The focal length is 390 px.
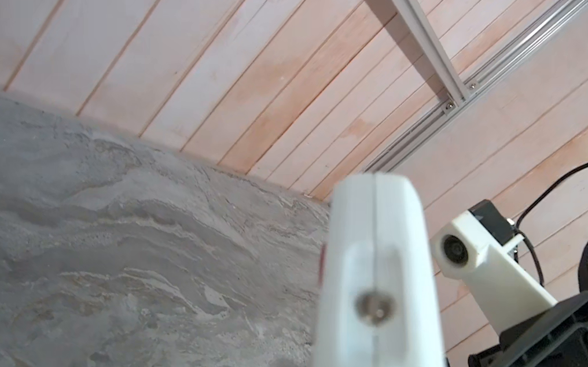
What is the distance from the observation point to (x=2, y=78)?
48.7 centimetres

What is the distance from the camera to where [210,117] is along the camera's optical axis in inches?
24.61

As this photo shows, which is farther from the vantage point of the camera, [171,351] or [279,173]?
[279,173]

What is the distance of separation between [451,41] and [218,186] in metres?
0.478

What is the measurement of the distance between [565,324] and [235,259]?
0.441 meters

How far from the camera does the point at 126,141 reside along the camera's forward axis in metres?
0.546

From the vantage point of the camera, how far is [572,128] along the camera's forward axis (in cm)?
67.6

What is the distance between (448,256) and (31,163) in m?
0.396

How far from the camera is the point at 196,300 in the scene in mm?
454

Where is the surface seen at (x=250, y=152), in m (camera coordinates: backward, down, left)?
(-0.717, -0.048, 0.068)

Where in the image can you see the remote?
(377,362)

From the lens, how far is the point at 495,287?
223 millimetres

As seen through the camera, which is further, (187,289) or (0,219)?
(187,289)

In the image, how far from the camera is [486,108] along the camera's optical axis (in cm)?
78.7

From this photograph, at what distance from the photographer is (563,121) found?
0.688 metres

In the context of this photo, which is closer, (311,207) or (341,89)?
(341,89)

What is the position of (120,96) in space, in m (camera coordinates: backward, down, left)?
(-0.550, -0.099, 0.209)

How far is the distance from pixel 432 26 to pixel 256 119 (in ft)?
1.024
